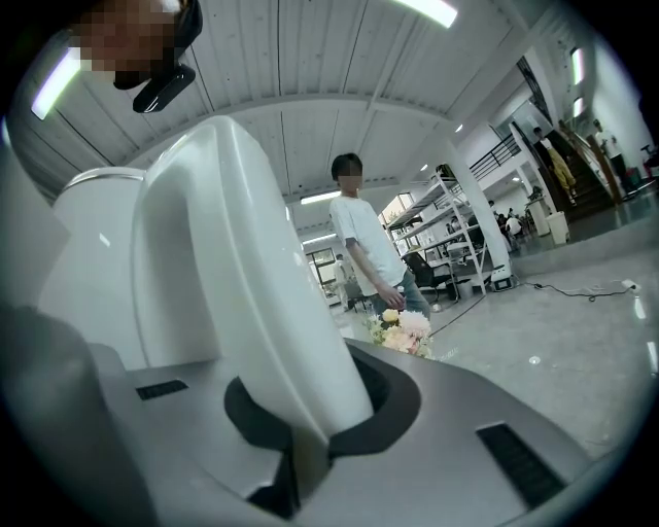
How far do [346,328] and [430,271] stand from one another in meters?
1.842

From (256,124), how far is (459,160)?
3.151 metres

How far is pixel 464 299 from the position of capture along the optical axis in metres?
1.913

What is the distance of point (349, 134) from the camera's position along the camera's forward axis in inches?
76.11

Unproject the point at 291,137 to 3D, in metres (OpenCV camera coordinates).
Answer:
(-0.493, -1.702, 1.752)

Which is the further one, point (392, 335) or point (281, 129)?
point (281, 129)

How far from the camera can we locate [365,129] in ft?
6.017

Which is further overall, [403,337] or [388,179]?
[388,179]

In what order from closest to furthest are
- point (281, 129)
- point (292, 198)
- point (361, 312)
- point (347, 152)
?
point (281, 129) → point (347, 152) → point (292, 198) → point (361, 312)

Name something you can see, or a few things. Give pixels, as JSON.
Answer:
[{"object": "person", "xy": [360, 242]}]

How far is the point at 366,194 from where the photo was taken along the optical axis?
12.536 feet

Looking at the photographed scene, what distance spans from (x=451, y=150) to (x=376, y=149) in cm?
137.1

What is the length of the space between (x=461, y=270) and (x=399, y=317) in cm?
278.6

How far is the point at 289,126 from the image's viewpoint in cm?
157.3

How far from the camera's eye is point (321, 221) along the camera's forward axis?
187.95 inches

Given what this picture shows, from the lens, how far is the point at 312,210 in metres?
3.922

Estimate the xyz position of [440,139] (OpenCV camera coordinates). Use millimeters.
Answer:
(2031, -2231, 2009)

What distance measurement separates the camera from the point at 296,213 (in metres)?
3.838
